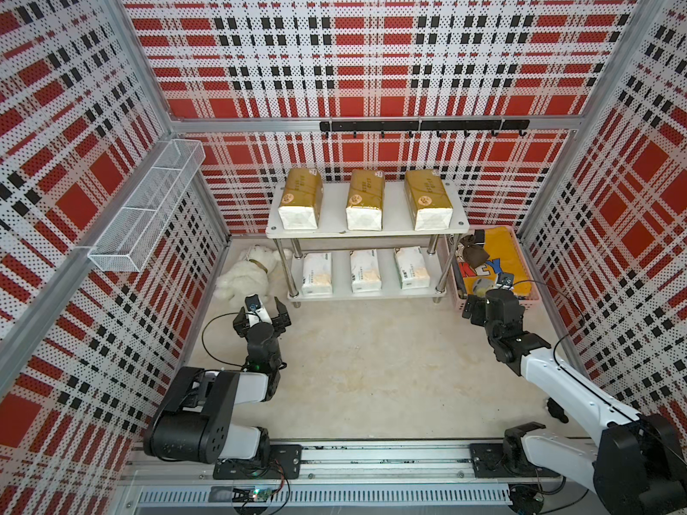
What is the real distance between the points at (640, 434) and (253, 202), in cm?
117.6
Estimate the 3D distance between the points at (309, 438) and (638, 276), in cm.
90.2
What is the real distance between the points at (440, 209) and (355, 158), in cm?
43.3
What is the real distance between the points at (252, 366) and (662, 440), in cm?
70.9
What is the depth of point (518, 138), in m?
0.978
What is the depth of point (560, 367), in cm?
53.9
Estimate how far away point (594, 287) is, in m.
0.909
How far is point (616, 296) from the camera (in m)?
0.834
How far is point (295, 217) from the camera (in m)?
0.726
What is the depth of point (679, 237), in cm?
66.7
